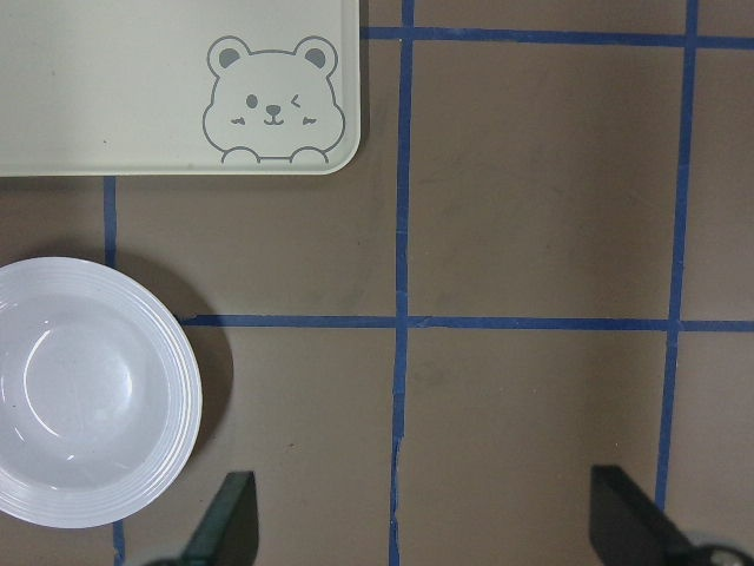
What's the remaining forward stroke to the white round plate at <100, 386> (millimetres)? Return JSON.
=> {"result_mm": 299}
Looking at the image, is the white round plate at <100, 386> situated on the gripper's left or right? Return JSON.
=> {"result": "left"}
